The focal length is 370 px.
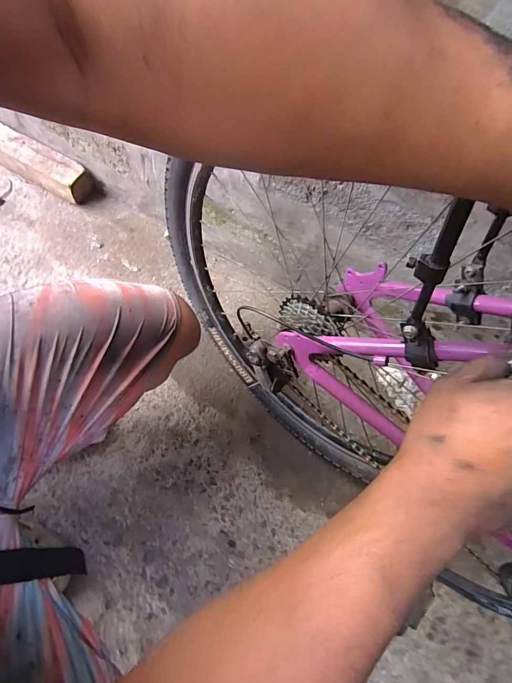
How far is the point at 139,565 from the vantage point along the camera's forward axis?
0.656 meters

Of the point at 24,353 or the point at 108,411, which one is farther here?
the point at 108,411

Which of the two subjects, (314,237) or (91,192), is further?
(91,192)

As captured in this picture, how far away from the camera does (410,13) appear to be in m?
0.148

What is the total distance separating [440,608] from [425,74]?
2.810 feet

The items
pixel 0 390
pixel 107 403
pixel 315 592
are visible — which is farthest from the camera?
pixel 107 403

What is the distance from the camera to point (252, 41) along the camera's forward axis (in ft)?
0.467

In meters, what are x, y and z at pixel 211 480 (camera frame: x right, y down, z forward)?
(-0.093, 0.278, 0.732)

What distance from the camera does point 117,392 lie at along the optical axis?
48.7 centimetres

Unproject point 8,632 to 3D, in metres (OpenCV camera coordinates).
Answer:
(-0.250, 0.292, 0.346)

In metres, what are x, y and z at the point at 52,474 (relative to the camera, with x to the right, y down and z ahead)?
(-0.403, 0.261, 0.685)

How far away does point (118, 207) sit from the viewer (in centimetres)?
96.4

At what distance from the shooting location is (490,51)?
0.511ft

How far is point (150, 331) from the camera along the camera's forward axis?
507 mm

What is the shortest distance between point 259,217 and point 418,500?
0.633 meters

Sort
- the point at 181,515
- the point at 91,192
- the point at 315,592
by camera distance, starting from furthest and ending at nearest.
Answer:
the point at 91,192 > the point at 181,515 > the point at 315,592

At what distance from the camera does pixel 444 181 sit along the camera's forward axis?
18.7 cm

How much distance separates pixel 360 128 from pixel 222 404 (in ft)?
2.248

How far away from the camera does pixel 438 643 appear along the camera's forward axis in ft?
2.262

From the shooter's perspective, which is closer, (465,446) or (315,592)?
(315,592)

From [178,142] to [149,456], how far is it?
669mm

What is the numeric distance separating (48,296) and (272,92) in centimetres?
42.0

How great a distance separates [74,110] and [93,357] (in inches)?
13.49
